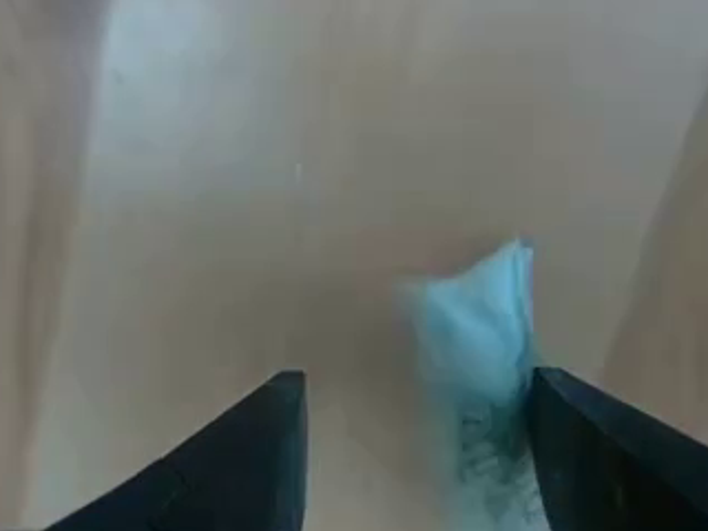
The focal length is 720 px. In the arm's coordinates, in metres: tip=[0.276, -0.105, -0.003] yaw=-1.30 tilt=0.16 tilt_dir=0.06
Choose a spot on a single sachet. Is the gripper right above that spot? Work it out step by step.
Single sachet: at (479, 326)
Going straight down, the gripper lands at: (421, 384)
Offset right in the picture ≈ 0.009 m
Offset up in the picture ≈ 0.011 m
Picture right, in the arm's axes = (cos(yaw), sin(yaw)) = (cos(-1.30), sin(-1.30)) = (0.267, -0.964)
Picture up, in the arm's axes = (-sin(yaw), cos(yaw)) = (0.964, 0.267)
Move = offset right × picture right + offset up × picture up = 0.009 × (0.267, -0.964) + 0.011 × (0.964, 0.267) = (0.013, -0.006) m
Goal = tip + move = (0.276, -0.105) + (0.013, -0.006) = (0.289, -0.111) m
Length of the move = √(0.013² + (-0.006)²) = 0.014 m
Lined up (within 0.02 m)? 0.014 < 0.02, so yes
